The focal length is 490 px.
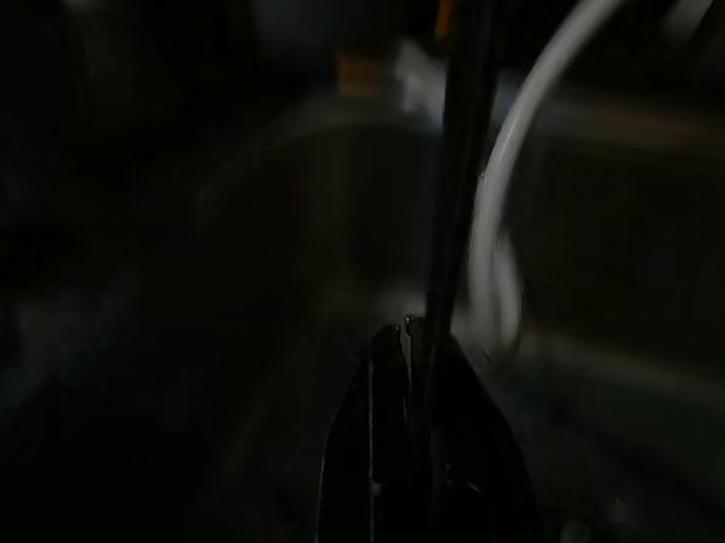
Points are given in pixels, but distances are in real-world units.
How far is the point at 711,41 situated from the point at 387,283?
26.8 cm

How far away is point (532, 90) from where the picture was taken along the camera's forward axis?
18.9cm

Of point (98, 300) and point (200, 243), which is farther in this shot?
point (200, 243)

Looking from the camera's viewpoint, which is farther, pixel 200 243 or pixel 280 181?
pixel 280 181

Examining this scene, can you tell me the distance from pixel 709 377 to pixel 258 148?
1.213 ft

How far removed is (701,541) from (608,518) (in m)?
0.06

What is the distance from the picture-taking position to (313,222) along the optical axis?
343 millimetres

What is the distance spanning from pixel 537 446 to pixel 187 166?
0.31 m

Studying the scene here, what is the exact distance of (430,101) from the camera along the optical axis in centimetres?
31.7

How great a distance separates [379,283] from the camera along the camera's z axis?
0.41 m

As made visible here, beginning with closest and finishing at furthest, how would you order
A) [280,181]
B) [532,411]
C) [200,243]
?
1. [200,243]
2. [280,181]
3. [532,411]

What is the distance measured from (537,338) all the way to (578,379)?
45 millimetres

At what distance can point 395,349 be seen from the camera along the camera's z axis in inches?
3.46

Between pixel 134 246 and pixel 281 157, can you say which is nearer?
pixel 134 246

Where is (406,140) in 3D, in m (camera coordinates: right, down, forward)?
(0.029, -0.086, 0.317)

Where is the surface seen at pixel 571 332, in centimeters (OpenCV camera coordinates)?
(16.9, 4.9, 39.2)

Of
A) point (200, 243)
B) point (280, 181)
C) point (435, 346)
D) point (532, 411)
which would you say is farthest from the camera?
point (532, 411)

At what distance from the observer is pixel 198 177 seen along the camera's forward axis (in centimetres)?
24.5

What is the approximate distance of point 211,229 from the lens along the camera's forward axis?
0.26m

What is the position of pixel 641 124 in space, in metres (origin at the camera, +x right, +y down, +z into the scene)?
(0.160, -0.084, 0.276)

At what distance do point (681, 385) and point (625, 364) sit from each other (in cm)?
4.2

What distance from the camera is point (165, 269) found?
227 mm

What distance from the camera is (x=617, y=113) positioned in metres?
0.28
